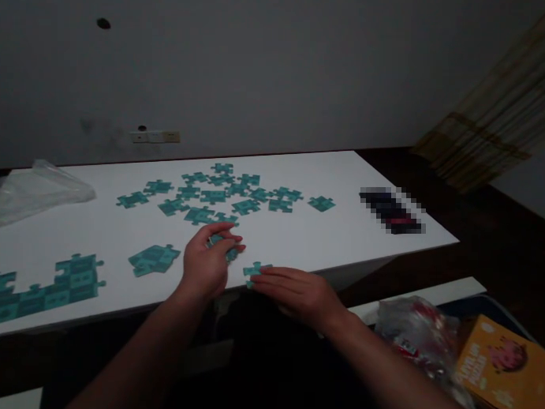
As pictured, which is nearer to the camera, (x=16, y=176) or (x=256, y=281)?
(x=256, y=281)

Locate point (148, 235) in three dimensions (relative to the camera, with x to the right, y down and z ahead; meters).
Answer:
(-0.227, 0.075, 0.433)

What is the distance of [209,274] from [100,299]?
17.8 cm

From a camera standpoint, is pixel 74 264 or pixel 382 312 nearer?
pixel 74 264

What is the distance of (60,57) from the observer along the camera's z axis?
110.4 centimetres

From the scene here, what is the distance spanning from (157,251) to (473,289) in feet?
2.958

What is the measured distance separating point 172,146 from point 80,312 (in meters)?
1.321

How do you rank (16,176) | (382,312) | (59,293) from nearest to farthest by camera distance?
(59,293), (16,176), (382,312)

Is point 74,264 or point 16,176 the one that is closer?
point 74,264

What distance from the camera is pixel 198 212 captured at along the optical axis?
49.3 centimetres

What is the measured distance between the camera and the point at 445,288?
73.7 centimetres

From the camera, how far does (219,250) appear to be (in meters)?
0.343

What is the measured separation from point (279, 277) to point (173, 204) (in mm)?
294

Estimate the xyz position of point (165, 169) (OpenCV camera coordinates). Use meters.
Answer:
(-0.260, -0.113, 0.579)

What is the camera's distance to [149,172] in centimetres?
56.3

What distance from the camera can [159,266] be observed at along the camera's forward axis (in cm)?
38.3

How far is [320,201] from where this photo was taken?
1.859ft

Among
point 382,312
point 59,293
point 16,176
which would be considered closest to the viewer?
point 59,293

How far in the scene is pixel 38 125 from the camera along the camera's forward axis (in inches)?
44.12

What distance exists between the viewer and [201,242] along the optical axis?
0.363 metres

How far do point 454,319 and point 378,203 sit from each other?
1.548 feet

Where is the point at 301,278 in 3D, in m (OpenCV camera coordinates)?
(0.044, 0.149, 0.370)

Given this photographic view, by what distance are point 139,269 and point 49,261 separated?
0.477ft
